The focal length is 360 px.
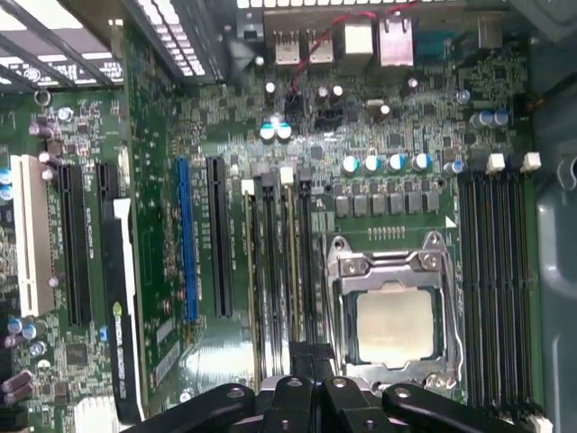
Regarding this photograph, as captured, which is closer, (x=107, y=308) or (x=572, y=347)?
(x=107, y=308)

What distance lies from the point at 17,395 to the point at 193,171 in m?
0.157

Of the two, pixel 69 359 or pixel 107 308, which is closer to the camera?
pixel 107 308

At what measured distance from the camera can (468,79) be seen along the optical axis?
0.209 metres

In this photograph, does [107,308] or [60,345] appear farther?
[60,345]

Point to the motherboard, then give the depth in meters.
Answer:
[170,134], 0.182 meters

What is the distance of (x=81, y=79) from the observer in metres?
0.190

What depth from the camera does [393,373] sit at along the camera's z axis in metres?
0.203

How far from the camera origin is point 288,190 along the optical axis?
0.191 m

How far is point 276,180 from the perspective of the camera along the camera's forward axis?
7.96 inches

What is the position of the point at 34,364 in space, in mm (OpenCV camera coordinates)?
(-145, 82, 203)

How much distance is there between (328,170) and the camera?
8.12 inches

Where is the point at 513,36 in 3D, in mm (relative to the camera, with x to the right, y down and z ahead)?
(134, -110, 209)

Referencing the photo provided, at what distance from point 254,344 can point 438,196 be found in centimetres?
13.7

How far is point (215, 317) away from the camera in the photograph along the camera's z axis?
20.5 centimetres

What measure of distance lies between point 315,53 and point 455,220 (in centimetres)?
12.4

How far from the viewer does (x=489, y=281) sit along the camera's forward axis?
207mm

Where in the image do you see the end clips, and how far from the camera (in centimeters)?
(286, 174), 18.6 centimeters

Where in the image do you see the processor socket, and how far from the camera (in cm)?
(394, 324), 20.1 cm

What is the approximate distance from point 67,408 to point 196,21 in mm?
218
